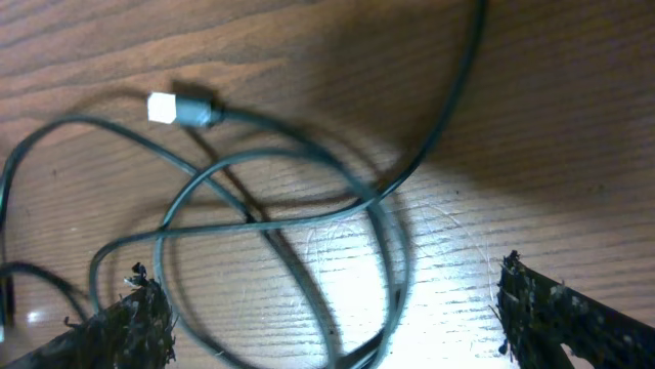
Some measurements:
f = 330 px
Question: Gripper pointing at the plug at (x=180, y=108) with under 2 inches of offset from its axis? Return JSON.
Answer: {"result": false}

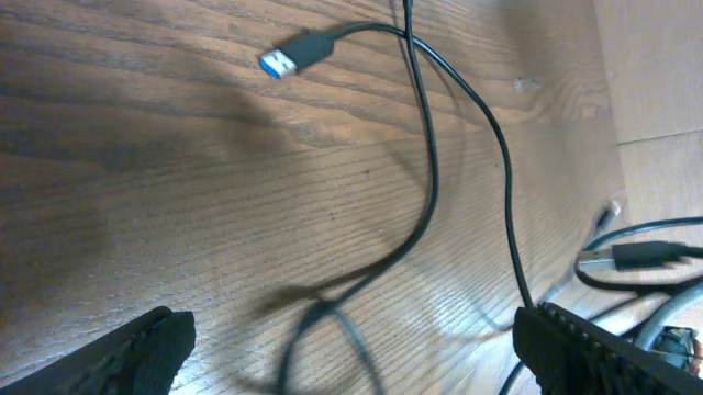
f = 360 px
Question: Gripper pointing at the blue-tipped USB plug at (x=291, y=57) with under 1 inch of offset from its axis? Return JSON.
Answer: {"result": false}

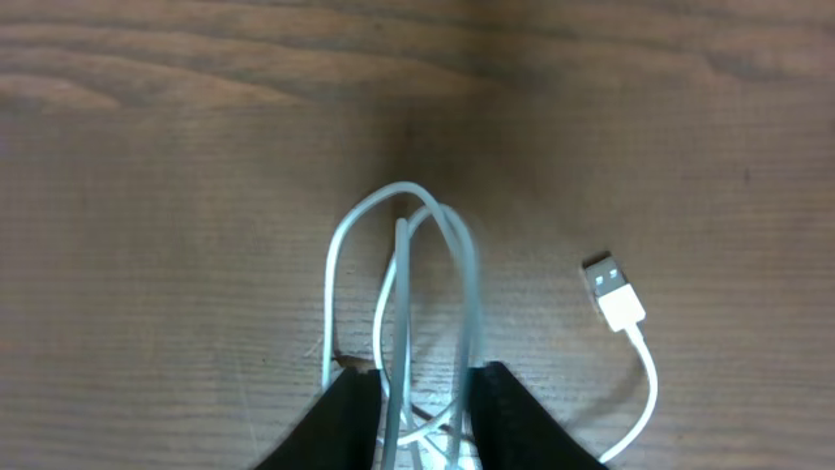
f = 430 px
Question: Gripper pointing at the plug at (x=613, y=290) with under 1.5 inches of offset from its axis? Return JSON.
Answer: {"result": false}

